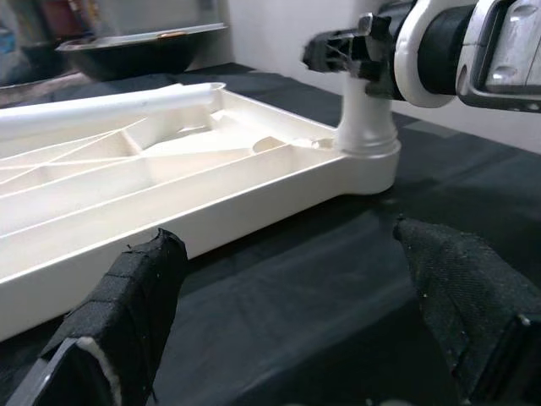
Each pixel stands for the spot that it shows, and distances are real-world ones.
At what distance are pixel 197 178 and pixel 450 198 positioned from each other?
21.3cm

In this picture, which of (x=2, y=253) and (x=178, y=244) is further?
(x=2, y=253)

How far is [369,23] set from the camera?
0.689ft

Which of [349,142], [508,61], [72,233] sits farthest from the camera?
[349,142]

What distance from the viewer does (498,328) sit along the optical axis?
0.204 feet

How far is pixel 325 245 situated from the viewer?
246 mm

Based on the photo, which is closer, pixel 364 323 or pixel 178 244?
pixel 178 244

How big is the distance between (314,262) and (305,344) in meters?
0.06

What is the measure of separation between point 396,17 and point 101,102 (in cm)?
33.6

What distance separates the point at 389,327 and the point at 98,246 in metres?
0.16

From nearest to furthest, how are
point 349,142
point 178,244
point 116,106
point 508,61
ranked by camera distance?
point 178,244, point 508,61, point 349,142, point 116,106

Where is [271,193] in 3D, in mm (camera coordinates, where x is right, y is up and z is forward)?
(-1, 7, 246)

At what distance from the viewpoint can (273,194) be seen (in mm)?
248

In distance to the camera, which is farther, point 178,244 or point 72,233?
point 72,233

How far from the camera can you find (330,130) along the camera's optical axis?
0.32 meters

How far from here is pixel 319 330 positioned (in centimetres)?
18.7

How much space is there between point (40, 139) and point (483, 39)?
1.412 ft

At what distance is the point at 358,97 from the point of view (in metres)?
0.26

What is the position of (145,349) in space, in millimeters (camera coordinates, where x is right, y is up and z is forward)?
(-27, -31, 73)

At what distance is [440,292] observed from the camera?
8.1 cm

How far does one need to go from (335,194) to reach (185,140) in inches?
9.09

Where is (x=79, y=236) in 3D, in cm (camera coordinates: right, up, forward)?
(-12.5, -2.1, 22.1)

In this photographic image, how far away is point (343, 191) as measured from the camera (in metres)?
0.30
